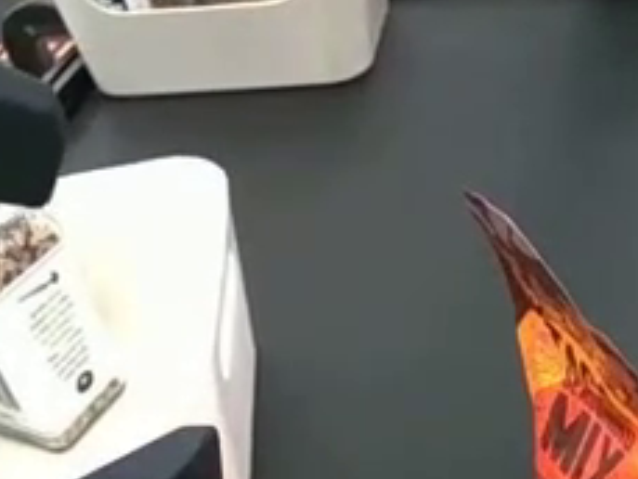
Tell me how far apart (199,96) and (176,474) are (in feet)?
1.648

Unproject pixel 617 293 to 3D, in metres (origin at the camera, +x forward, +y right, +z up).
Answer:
(0.368, 0.125, -0.023)

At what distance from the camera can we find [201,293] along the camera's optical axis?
0.295 meters

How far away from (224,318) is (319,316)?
0.279ft

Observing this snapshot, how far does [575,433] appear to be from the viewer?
25.0 cm

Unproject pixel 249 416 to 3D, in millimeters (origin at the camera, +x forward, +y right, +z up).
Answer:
(345, -26, -68)

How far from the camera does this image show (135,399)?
1.177ft

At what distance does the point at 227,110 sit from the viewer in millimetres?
555

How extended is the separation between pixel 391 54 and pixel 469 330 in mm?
263

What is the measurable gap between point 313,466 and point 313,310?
3.42 inches

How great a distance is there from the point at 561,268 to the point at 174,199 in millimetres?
167

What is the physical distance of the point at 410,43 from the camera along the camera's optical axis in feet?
1.923

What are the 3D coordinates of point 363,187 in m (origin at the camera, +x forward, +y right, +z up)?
(0.464, 0.024, 0.025)

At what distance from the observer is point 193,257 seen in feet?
1.098

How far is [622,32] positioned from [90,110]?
0.332 metres

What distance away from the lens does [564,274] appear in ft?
1.260

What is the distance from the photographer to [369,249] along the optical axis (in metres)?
0.423

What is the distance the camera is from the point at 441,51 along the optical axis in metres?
0.568
